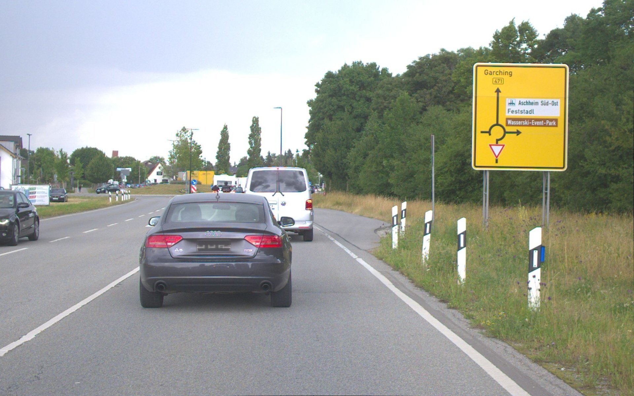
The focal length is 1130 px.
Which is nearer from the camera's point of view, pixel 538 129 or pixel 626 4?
pixel 538 129

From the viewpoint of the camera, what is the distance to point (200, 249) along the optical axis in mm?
12771

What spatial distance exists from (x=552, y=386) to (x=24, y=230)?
22.5m

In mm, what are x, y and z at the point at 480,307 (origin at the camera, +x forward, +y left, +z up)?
(14080, -2068, -1408)

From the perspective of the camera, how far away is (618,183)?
4197 centimetres

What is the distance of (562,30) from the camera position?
254 ft

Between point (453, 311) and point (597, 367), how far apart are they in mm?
4571

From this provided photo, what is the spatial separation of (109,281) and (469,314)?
6.55 m

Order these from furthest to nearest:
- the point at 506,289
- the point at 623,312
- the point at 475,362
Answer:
the point at 506,289
the point at 623,312
the point at 475,362

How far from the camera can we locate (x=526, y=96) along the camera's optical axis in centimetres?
3115

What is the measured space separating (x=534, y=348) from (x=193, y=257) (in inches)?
167

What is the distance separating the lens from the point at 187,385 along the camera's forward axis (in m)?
8.51

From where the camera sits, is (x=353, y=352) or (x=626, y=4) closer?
(x=353, y=352)

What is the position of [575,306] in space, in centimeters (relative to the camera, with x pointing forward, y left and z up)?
(1406, -323, -139)

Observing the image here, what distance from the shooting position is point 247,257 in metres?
12.8

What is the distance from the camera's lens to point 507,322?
10951 mm

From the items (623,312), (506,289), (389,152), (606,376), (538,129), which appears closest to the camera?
(606,376)

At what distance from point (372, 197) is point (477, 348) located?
62.0 metres

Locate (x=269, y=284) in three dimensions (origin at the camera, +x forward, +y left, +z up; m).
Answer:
(12.71, 0.51, -1.01)

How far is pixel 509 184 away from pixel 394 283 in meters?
39.9

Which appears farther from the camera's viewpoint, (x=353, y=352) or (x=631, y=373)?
(x=353, y=352)

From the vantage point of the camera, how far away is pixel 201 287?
12634mm

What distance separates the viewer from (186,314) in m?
13.0
